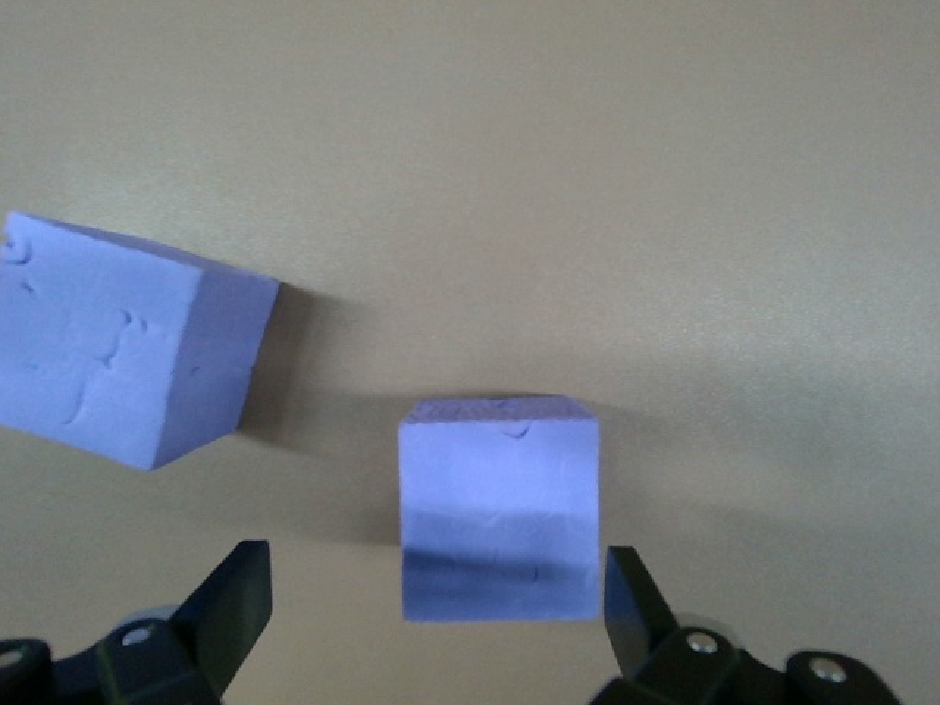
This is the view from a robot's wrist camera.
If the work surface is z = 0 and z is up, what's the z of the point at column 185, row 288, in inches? 2.3 inches
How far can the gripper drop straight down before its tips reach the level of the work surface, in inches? 2.3 inches
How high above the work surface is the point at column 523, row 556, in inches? 2.3 inches
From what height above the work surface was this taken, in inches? 8.6 inches
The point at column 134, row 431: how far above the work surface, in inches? 2.3 inches
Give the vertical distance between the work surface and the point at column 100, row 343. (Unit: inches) 2.3 inches
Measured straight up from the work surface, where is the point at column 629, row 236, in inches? 0.0 inches
